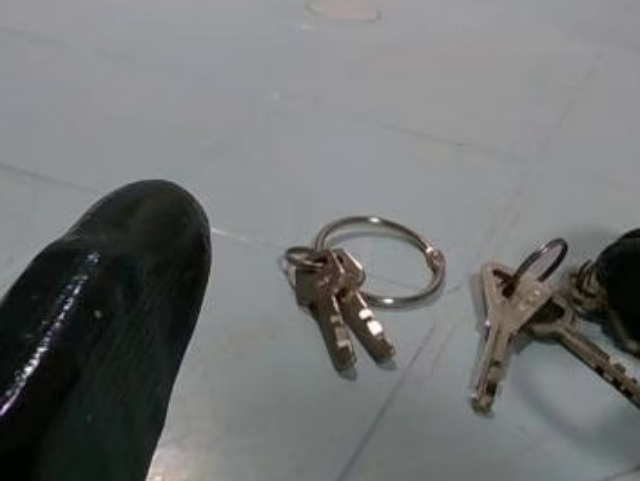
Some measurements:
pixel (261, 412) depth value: 0.179 m
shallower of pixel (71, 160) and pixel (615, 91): Pixel (71, 160)
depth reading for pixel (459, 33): 0.481 m
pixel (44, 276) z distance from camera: 0.073 m
